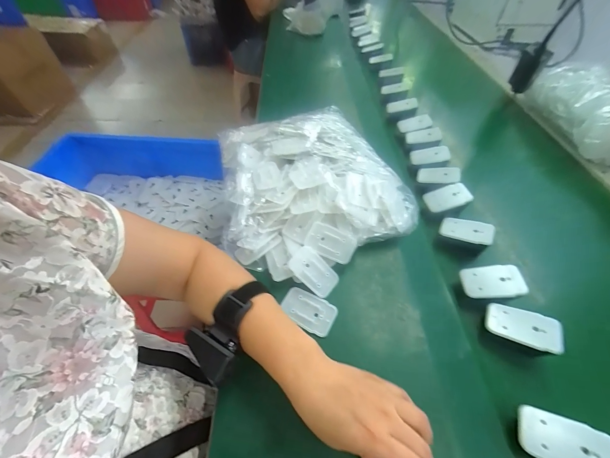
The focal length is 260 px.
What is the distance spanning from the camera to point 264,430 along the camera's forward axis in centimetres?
27.4

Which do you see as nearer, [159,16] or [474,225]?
[474,225]

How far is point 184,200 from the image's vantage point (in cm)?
69.2

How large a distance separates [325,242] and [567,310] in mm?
585

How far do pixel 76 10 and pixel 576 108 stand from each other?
2600mm

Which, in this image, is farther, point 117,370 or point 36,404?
point 117,370

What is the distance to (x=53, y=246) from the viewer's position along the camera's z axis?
6.73 inches

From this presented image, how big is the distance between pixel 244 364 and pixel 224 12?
131.2cm

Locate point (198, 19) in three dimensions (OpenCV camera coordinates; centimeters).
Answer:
(-68.3, -134.4, 169.4)

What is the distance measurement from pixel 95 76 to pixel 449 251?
2.323m

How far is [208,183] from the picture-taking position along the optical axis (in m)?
0.771

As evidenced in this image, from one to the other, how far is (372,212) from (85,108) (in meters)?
2.038

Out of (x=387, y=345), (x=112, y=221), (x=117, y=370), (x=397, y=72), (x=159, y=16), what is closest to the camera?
(x=117, y=370)

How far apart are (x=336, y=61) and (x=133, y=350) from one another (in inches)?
34.06

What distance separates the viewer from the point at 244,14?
1017 millimetres

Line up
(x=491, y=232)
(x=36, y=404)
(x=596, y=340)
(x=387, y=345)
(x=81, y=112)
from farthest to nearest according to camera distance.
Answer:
(x=81, y=112), (x=596, y=340), (x=491, y=232), (x=387, y=345), (x=36, y=404)

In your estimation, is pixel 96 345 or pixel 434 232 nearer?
pixel 96 345

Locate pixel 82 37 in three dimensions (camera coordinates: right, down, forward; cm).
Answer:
(-140.3, -120.8, 166.3)

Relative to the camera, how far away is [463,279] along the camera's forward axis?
0.353 metres

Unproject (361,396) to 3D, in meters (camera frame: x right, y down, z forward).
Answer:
(0.049, 0.147, 0.232)

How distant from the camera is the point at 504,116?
675 mm

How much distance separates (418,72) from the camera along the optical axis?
1.027 meters

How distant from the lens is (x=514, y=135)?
637 mm
